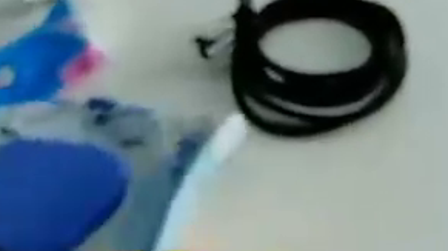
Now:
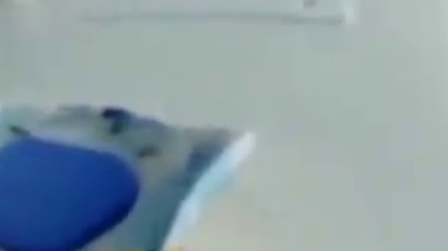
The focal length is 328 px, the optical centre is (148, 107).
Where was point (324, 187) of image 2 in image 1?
out of view
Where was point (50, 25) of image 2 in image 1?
out of view
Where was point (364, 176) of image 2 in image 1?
out of view
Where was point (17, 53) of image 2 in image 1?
out of view
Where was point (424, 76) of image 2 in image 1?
out of view
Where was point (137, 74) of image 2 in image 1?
out of view
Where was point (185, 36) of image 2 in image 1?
out of view
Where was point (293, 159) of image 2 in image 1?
out of view
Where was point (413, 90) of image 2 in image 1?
out of view
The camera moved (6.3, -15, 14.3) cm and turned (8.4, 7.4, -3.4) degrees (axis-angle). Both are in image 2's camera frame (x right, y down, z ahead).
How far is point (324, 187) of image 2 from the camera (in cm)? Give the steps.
Same point in image 1: out of view, so can't triangulate
Depth ≈ 14.3 cm
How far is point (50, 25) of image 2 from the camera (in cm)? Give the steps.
Same point in image 1: out of view, so can't triangulate
Depth ≈ 41.0 cm
